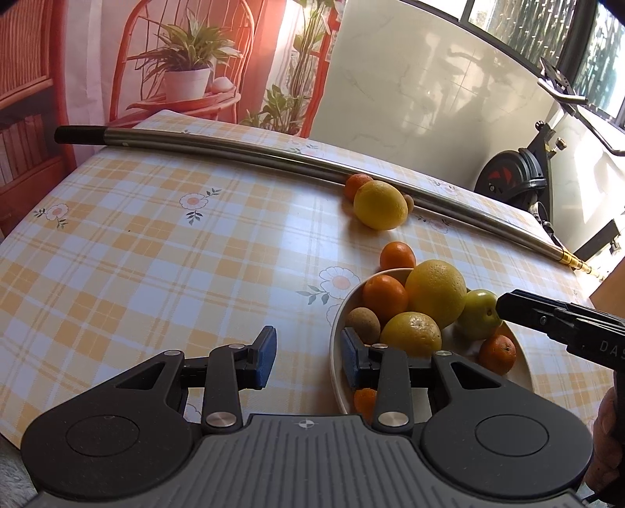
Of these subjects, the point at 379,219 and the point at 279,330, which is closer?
the point at 279,330

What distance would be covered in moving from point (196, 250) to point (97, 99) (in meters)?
0.484

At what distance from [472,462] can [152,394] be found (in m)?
0.077

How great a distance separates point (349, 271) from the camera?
275 mm

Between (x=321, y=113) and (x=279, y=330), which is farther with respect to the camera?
(x=321, y=113)

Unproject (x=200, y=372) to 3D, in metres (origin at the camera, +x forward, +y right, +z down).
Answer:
(0.088, -0.035, 0.036)

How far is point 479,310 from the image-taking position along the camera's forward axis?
8.55 inches

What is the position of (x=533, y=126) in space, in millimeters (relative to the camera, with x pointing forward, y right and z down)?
(1154, 1295, -791)

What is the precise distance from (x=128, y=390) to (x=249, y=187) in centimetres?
30.0

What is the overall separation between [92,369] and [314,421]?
17.4 cm

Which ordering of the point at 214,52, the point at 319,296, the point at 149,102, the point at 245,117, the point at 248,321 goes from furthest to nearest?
the point at 245,117
the point at 214,52
the point at 149,102
the point at 319,296
the point at 248,321

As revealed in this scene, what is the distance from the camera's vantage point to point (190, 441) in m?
0.051

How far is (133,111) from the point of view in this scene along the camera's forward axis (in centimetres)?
50.6

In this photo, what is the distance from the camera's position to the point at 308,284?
0.251 m

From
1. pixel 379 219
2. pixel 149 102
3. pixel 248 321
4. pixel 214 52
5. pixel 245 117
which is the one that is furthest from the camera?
pixel 245 117

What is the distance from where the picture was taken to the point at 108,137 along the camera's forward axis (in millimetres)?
335

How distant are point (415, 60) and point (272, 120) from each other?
0.787m

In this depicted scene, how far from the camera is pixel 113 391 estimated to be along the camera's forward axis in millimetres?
60

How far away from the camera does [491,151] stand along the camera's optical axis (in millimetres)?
1327

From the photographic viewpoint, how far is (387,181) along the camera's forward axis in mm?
380

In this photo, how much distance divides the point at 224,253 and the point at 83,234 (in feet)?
0.492

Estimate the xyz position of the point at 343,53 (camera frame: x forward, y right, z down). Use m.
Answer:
(1.071, 0.166, -0.958)

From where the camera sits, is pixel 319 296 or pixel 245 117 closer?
pixel 319 296
